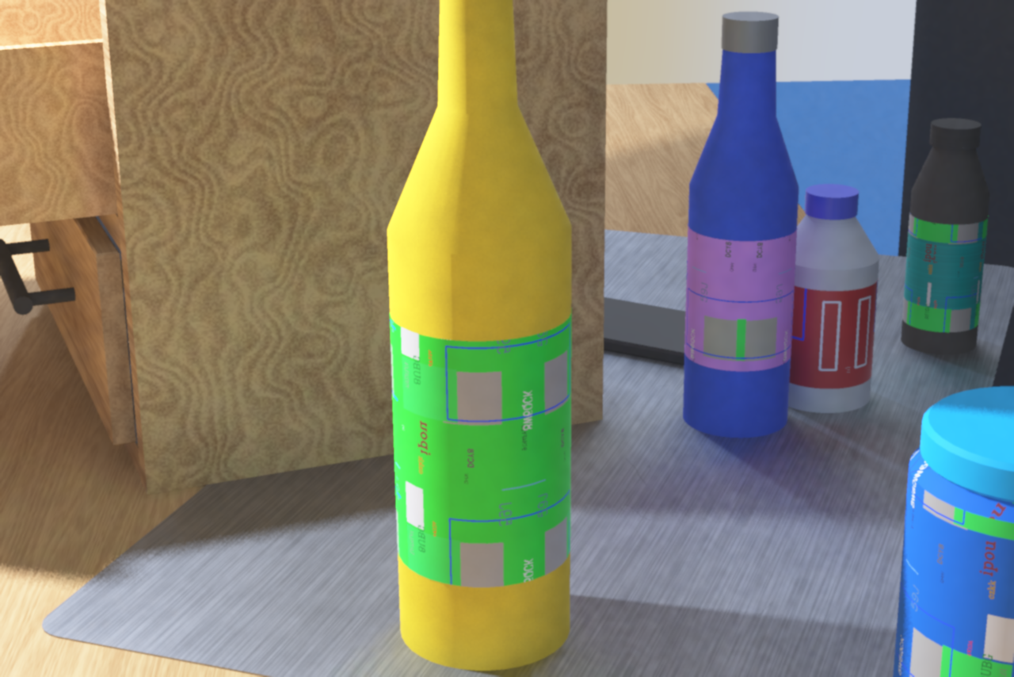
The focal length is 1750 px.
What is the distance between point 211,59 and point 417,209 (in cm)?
21.3

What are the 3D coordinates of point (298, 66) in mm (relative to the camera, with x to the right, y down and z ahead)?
(-105, -136, 877)

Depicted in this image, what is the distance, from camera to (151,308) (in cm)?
88.9

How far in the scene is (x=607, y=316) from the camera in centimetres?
115.4

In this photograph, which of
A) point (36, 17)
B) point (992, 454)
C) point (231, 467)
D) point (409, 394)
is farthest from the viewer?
point (36, 17)

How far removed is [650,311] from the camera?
1.16 metres

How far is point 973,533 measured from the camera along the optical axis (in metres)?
0.63

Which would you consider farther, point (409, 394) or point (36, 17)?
point (36, 17)

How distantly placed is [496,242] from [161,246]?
0.844 feet

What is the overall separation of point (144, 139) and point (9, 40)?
0.33 m

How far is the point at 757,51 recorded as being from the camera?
3.035 feet

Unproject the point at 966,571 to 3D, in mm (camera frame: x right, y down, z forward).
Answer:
(167, 85, 636)

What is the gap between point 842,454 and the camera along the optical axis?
961mm

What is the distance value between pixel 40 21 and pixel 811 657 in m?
0.68

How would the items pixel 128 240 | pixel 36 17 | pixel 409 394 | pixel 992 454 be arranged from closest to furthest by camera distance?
pixel 992 454
pixel 409 394
pixel 128 240
pixel 36 17

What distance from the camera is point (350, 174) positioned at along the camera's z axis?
906mm

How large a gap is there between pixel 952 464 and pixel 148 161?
0.43m

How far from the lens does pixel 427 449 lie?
2.370ft

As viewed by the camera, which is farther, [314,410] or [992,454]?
[314,410]

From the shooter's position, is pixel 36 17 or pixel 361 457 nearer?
pixel 361 457

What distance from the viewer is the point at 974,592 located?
25.05 inches

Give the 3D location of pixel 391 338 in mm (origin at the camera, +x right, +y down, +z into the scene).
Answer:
(-48, 0, 730)

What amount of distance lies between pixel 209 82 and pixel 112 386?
0.570 feet
